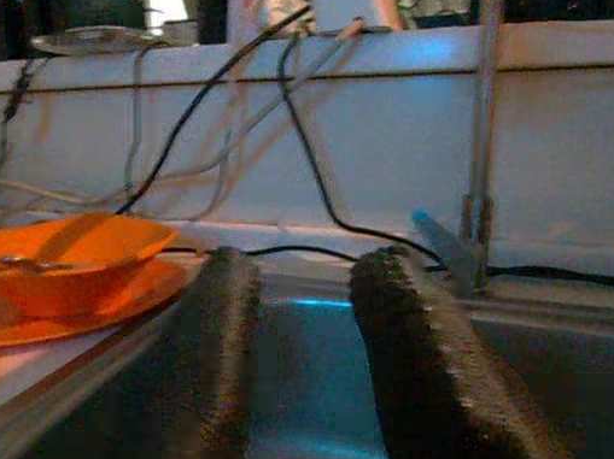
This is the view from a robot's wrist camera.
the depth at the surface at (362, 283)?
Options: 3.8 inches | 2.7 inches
3.8 inches
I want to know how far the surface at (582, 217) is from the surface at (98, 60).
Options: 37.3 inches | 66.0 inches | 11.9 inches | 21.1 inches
21.1 inches
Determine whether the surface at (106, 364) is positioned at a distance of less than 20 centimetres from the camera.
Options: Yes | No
No
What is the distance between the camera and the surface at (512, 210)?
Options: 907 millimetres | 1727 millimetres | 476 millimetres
476 millimetres
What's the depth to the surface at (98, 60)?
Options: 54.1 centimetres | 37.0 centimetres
54.1 centimetres
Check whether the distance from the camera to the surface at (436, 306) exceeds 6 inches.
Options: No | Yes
No
